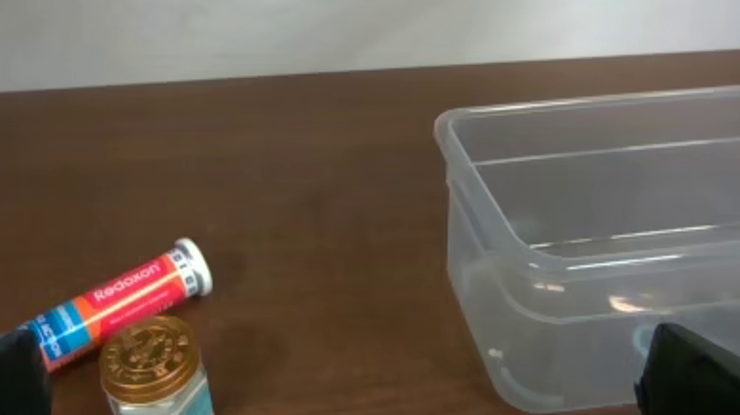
Estimate how far the container at pixel <735, 211> sits to the left or right of the gripper tips. Measure in cm. Number only. Use signs: + is right.
+24.3
What would it take, sideways and vertically, for the arm to point at the small gold-lidded jar, in cm? Number only. Use signs: + is right and down.
(-8.2, +12.7)
How far ahead, along the approach direction, is the container at pixel <735, 211> from the gripper fingers, in cm? Number only.
25.9
how far in front of the tool tip is the small gold-lidded jar, along the approach
Measure in cm. Number only.
11.6
